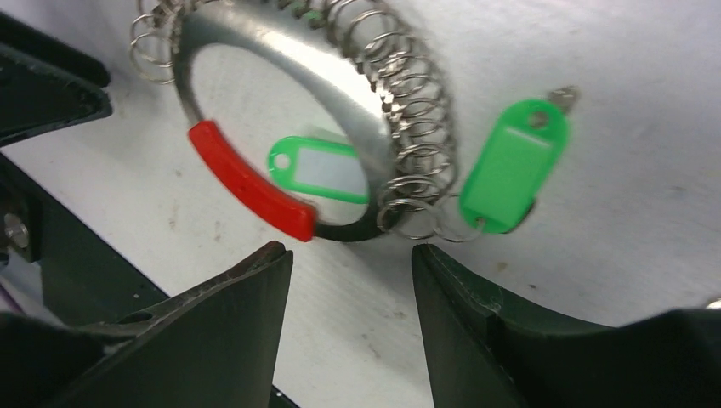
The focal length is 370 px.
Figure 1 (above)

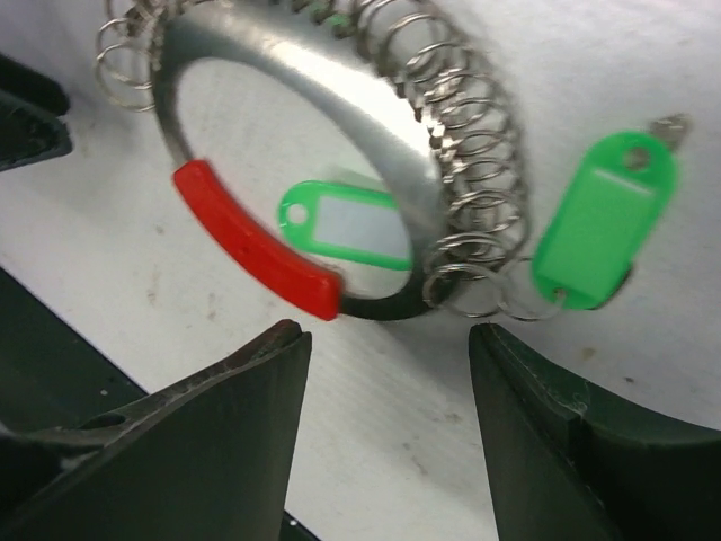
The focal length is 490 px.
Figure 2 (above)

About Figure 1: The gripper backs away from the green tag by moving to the left.
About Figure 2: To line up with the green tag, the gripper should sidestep right.
